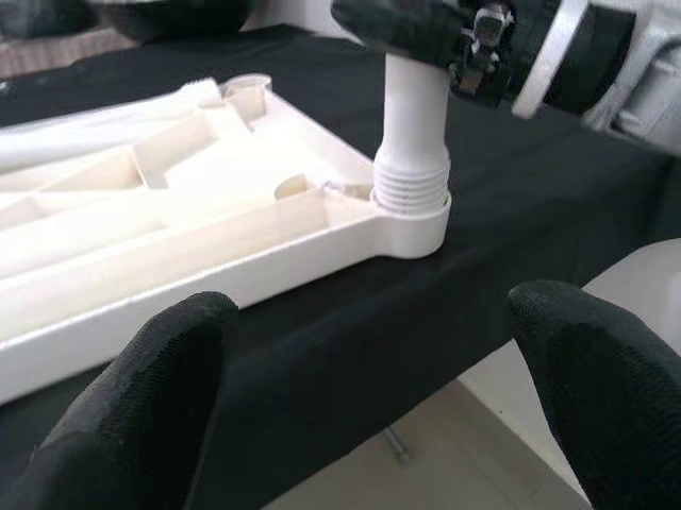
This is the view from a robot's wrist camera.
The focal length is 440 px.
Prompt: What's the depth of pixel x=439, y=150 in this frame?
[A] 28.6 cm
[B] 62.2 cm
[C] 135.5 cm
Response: A

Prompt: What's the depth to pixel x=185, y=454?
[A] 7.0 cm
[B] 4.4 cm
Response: A

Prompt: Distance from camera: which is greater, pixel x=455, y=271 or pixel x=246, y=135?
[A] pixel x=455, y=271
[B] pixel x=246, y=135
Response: B

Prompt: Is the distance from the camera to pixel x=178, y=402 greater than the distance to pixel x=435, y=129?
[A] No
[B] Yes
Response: A

